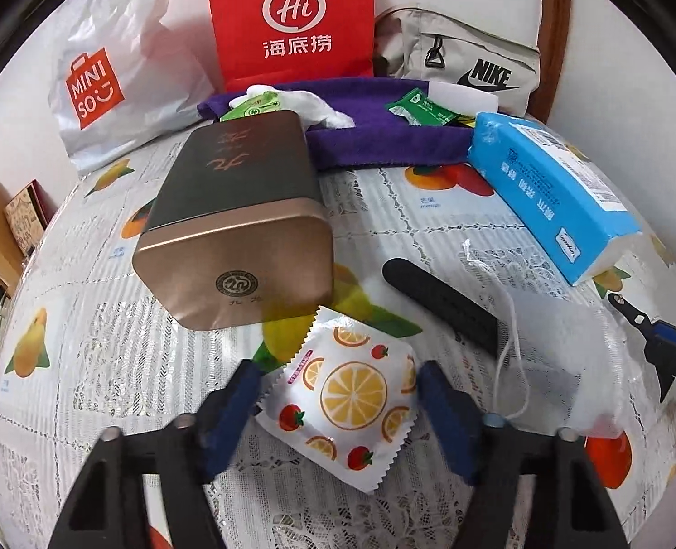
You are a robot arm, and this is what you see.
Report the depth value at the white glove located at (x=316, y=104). around 23.0 centimeters
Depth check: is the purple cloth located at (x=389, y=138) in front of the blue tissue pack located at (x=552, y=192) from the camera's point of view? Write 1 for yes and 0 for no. 0
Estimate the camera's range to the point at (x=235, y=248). around 9.5 centimeters
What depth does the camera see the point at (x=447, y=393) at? around 8.3 centimeters
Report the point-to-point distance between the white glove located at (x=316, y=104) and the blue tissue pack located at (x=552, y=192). around 21.5 centimeters
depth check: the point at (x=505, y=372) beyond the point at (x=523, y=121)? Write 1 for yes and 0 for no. 0
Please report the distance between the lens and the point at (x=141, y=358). around 11.8 centimeters
